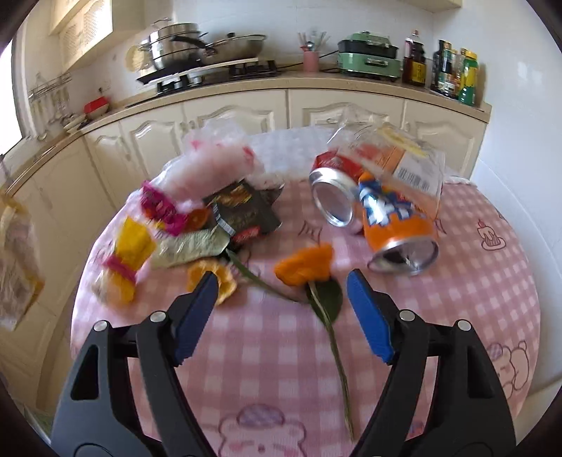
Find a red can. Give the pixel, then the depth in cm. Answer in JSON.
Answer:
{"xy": [334, 196], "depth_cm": 18.0}

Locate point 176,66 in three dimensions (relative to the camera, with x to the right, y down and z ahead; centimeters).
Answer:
(-52.5, -74.2, 78.3)

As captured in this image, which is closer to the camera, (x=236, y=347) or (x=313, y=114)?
(x=236, y=347)

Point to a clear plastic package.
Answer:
[404,158]

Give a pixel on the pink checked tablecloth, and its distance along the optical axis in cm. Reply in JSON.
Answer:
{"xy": [266, 352], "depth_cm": 12.2}

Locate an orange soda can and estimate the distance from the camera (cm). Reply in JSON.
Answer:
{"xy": [396, 225], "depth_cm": 13.0}

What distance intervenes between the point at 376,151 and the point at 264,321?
15.0 centimetres

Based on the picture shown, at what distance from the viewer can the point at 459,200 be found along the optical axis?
0.738 ft

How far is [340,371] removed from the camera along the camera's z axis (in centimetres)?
10.8

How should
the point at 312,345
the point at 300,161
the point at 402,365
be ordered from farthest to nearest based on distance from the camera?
the point at 300,161 > the point at 312,345 > the point at 402,365

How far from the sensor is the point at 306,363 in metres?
0.115

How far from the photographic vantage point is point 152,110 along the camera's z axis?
28.03 inches

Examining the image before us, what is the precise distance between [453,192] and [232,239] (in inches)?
11.82

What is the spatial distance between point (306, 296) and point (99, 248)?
25.0 centimetres

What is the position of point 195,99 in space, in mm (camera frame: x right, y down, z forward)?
(-326, -437, 677)

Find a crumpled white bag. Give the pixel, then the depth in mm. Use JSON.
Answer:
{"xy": [217, 158], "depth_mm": 208}

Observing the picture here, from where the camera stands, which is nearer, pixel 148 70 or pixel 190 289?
pixel 190 289

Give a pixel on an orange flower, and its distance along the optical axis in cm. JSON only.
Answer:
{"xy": [304, 264], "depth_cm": 15.1}

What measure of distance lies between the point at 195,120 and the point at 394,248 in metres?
0.830

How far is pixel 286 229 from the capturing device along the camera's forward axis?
0.208m

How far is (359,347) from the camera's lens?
119 millimetres

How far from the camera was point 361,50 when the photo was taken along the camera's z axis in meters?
0.586

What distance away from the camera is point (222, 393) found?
99 mm
